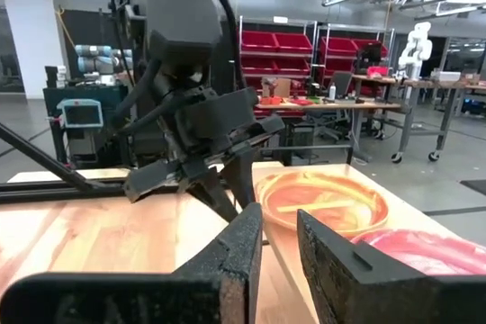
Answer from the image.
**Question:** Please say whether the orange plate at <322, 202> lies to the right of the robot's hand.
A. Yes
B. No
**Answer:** A. Yes

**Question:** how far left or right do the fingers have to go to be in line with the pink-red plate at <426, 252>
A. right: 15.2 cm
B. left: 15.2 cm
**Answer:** A. right: 15.2 cm

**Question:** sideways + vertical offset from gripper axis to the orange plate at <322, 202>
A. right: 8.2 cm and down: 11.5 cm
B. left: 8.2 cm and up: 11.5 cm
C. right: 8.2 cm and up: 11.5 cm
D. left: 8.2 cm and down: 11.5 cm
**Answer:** A. right: 8.2 cm and down: 11.5 cm

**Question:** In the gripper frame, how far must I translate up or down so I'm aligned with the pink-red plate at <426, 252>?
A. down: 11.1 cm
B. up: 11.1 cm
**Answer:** A. down: 11.1 cm

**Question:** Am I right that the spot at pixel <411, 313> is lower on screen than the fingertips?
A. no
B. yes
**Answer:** B. yes

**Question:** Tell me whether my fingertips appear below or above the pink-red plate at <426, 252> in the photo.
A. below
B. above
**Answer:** B. above

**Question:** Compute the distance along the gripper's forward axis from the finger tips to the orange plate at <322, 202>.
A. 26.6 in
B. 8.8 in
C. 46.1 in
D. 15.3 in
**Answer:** B. 8.8 in

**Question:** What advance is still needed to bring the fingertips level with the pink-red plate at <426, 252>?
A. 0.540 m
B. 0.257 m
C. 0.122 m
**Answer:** C. 0.122 m

